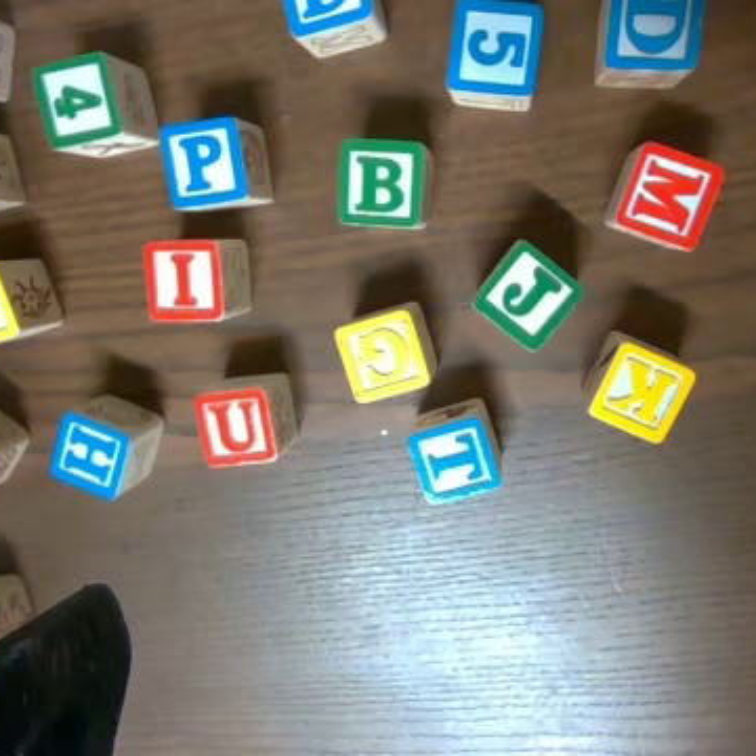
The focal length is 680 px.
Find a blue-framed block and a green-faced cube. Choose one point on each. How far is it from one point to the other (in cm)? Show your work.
Blue-framed block: at (477, 45), depth ≈ 23.2 cm
Green-faced cube: at (95, 97), depth ≈ 24.9 cm
Gap across the image ≈ 14.0 cm
Depth gap = 24.9 - 23.2 = 1.7 cm
Distance = sqrt(gap across the image^2 + depth gap^2) = sqrt(14.0^2 + 1.7^2) = 14.1 cm
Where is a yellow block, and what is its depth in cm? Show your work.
Location: (637, 406)
Opposite edges: (604, 374), (679, 411)
Size in pixels = sqrt((679 - 604)^2 + (411 - 374)^2) = 84 px
Real size ≈ 3.1 cm
Depth = focal length * real size / size in pixels = 680 * 3.1 / 84 = 25.1 cm
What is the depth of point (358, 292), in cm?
28.4
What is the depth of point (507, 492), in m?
0.296
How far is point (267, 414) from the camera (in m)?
0.267
